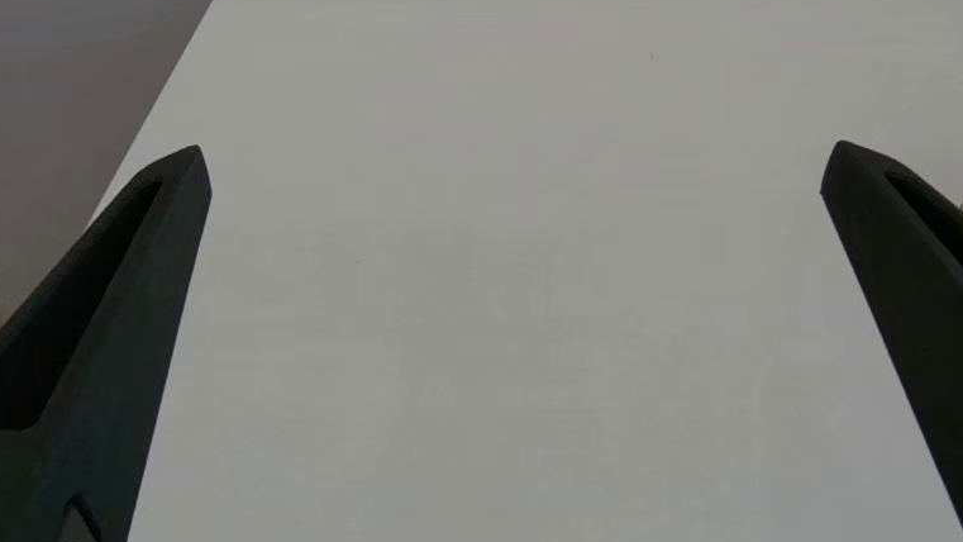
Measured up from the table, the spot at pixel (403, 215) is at 0mm.
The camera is 323mm above the table.
